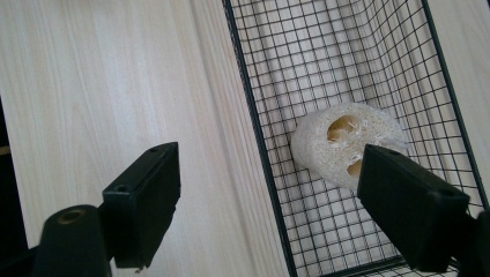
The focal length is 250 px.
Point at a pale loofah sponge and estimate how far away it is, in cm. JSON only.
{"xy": [335, 129], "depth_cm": 18.3}
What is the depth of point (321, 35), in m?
0.264
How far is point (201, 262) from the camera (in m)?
0.245
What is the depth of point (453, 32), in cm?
26.4
